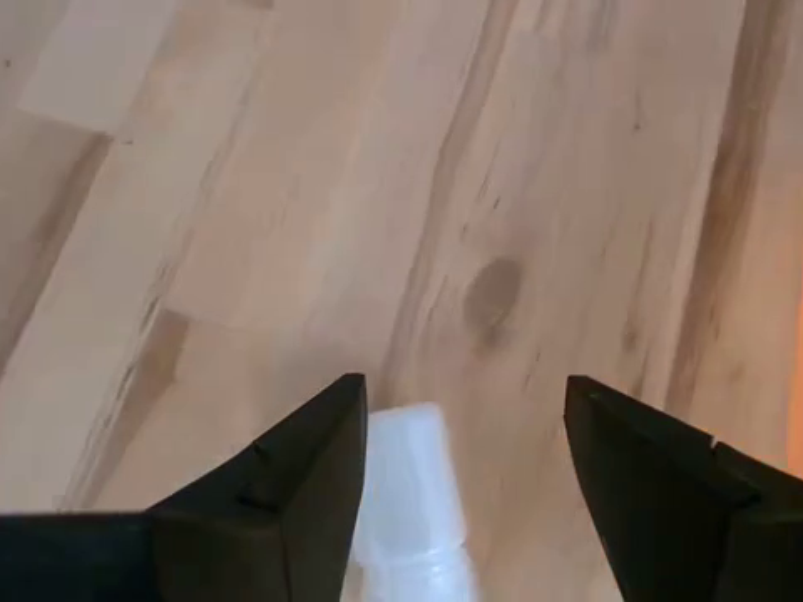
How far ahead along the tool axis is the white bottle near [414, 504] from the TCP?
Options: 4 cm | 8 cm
4 cm
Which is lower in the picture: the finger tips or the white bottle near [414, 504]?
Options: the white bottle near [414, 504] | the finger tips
the white bottle near [414, 504]
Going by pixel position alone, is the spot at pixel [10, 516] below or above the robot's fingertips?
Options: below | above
below
